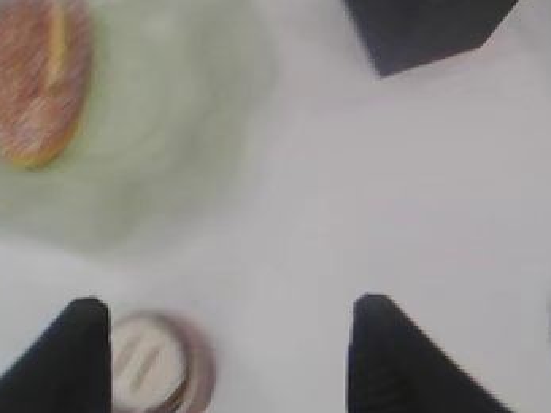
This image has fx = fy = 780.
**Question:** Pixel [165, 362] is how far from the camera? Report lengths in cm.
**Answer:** That's 27.5 cm.

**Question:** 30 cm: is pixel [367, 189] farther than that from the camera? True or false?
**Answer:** True.

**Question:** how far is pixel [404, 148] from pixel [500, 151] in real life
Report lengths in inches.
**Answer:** They're about 2.3 in apart.

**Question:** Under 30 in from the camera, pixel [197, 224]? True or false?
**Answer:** True.

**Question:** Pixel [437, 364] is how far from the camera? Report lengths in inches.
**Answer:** 3.9 in, roughly.

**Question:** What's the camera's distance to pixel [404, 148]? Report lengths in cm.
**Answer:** 47.4 cm from the camera.

